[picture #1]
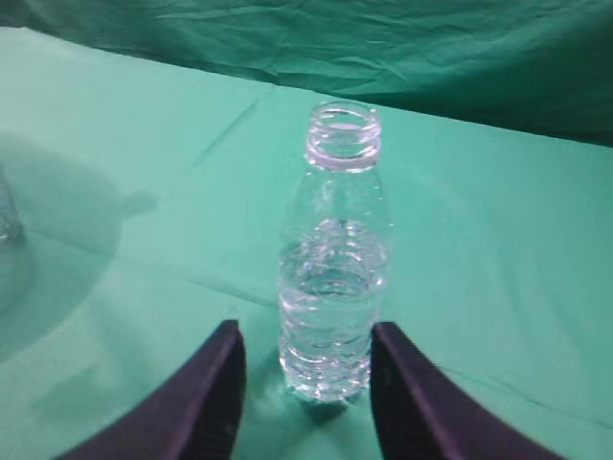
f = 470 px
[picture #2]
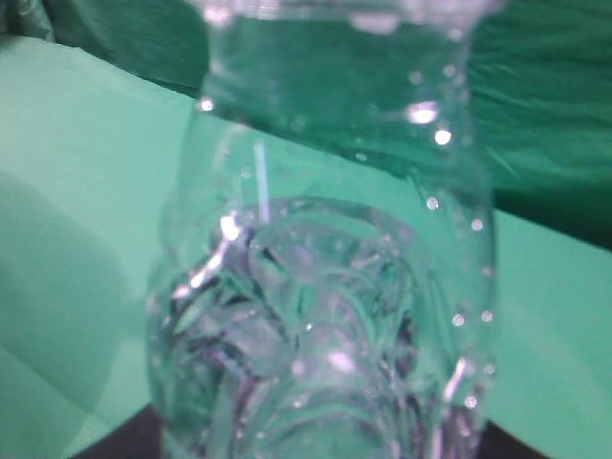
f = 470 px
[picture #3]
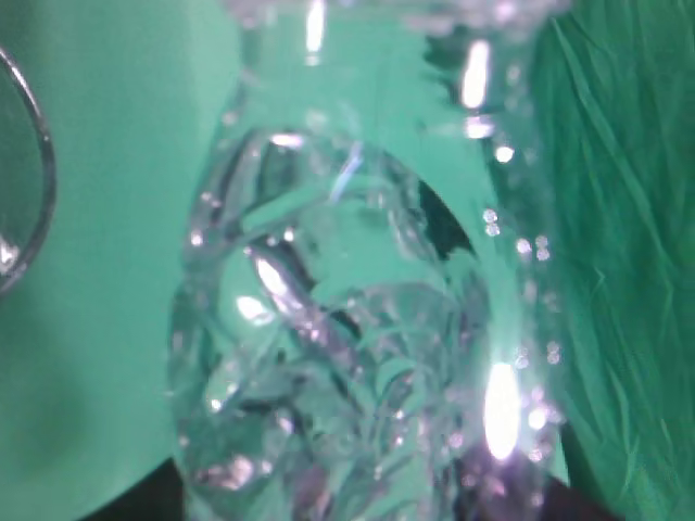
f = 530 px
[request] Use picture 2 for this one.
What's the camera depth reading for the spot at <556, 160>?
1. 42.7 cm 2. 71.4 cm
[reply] 1
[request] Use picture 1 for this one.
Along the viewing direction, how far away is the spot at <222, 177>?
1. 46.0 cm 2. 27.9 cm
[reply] 1
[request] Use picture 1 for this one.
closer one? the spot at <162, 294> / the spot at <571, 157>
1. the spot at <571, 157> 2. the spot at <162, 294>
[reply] 2
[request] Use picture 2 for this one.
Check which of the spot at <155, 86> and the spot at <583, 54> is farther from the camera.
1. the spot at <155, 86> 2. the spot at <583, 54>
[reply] 1
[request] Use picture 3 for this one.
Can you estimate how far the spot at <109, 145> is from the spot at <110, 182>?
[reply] 1.5 cm
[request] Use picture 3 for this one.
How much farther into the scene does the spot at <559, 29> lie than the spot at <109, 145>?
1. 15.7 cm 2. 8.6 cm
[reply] 1
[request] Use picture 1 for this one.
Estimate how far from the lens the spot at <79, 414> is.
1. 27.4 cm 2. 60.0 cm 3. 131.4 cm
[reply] 1
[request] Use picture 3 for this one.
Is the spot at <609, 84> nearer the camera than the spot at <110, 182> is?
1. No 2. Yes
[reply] 1
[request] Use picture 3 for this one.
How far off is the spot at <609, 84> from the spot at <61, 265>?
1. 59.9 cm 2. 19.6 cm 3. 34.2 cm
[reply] 3
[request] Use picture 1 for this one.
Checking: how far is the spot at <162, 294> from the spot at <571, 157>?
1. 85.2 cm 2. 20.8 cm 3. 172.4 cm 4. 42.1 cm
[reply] 4
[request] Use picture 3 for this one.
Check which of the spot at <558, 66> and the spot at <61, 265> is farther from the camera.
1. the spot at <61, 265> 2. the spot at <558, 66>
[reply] 2
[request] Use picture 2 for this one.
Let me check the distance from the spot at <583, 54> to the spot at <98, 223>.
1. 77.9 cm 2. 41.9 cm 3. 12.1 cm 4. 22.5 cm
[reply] 2
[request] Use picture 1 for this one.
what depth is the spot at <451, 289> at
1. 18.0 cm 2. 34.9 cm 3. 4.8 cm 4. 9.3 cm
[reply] 2
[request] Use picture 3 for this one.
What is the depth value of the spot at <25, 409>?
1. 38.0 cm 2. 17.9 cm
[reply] 2
